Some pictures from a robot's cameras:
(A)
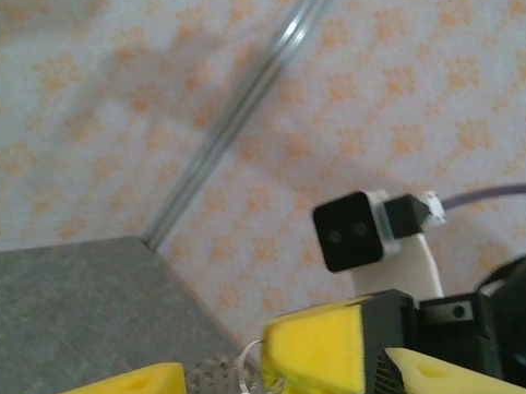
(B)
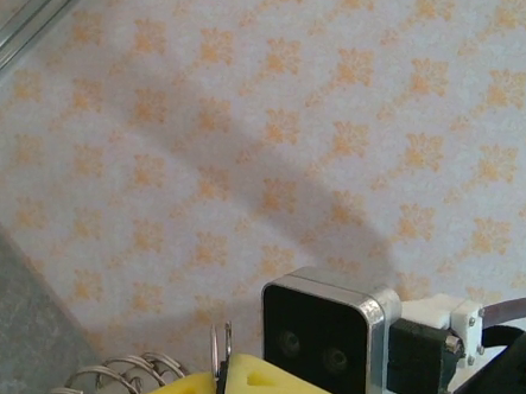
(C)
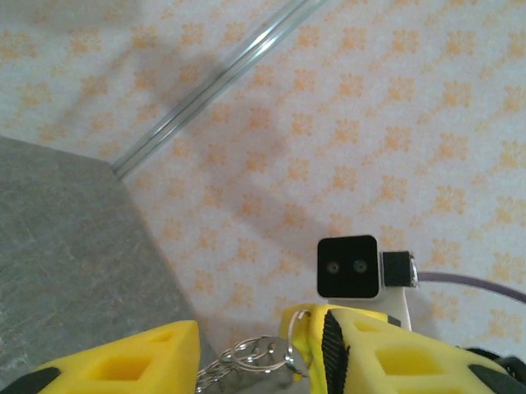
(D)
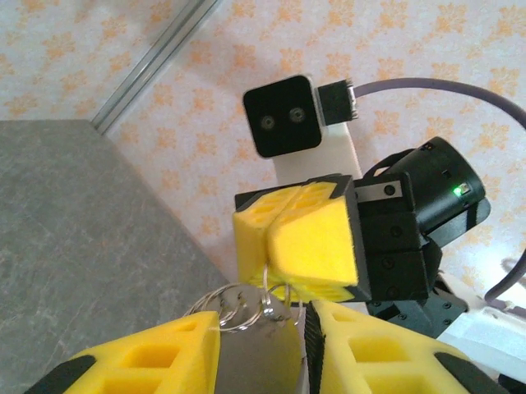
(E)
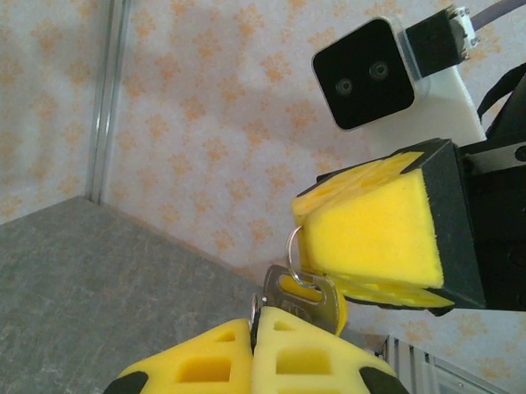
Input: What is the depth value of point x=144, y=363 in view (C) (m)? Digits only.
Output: 0.069
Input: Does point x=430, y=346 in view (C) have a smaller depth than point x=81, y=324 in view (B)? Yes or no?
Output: yes
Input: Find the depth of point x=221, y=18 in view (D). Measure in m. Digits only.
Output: 0.640
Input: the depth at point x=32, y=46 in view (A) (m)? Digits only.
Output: 0.458
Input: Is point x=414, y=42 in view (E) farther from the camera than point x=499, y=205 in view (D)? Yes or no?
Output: no
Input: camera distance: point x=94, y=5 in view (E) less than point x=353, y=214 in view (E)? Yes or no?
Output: no
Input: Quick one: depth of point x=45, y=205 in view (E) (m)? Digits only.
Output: 0.724
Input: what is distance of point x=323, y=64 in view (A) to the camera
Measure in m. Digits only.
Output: 0.740
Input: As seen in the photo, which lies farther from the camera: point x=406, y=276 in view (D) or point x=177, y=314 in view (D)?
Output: point x=177, y=314 in view (D)
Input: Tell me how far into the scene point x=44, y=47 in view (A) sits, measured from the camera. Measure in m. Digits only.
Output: 0.470
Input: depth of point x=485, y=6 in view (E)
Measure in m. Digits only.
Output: 0.506
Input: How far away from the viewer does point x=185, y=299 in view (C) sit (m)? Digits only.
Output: 0.708
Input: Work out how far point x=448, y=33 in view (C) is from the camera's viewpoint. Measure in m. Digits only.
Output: 0.631
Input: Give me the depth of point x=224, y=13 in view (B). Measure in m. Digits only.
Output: 0.636
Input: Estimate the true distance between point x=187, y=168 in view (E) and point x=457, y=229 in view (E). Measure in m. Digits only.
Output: 0.675
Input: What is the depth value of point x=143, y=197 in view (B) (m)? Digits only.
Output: 0.666
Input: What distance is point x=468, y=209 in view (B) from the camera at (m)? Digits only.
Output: 0.643
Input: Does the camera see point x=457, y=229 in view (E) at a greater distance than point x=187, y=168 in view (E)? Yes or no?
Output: no
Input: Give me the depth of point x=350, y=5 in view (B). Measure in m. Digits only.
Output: 0.628
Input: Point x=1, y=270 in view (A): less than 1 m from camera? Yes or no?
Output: yes
